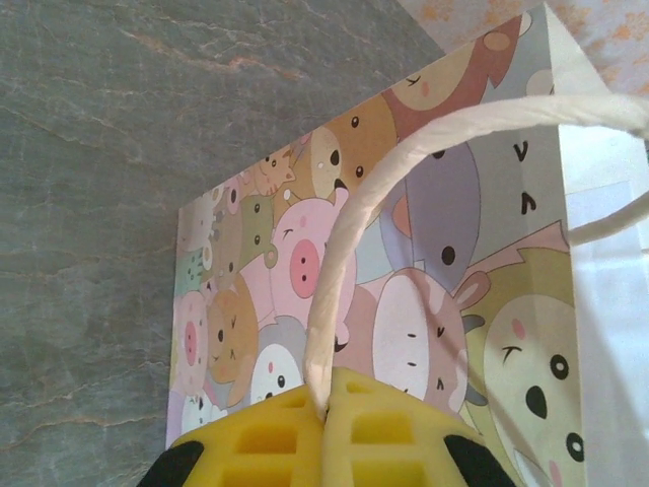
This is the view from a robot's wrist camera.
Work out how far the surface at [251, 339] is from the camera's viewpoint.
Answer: ~20 cm
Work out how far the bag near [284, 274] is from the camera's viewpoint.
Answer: ~18 cm
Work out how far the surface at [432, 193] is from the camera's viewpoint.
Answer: ~12 cm
